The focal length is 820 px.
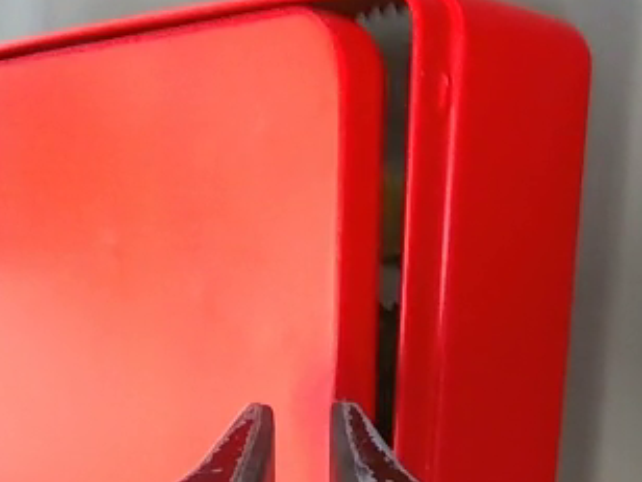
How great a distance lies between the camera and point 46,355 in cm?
24.1

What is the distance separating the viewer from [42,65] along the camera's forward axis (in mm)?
230

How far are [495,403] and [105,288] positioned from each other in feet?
0.341

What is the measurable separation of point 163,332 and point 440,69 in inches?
3.51

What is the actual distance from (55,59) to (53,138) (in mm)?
21

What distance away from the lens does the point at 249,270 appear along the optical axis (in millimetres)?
167

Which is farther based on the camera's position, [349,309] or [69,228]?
[69,228]

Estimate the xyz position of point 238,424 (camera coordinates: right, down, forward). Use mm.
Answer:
(-13, 29, 127)

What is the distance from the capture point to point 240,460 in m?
0.109

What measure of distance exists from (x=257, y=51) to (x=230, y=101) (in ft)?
0.040

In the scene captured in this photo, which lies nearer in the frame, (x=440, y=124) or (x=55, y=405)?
(x=440, y=124)

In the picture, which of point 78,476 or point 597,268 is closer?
point 597,268

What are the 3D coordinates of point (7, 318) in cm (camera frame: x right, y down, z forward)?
(-10.0, 2.5, 25.9)

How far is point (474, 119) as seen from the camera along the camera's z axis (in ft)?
0.520

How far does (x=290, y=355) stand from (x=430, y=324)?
0.028m

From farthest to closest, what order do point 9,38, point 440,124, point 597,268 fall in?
point 9,38
point 597,268
point 440,124

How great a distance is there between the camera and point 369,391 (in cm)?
16.1

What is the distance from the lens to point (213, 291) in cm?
17.7

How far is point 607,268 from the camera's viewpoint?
196 millimetres

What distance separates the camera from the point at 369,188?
6.17 inches

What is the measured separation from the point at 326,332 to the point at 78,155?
3.93 inches

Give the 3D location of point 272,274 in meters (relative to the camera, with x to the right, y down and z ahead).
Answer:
(-0.010, 0.007, 0.162)

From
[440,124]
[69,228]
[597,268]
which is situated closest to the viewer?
[440,124]
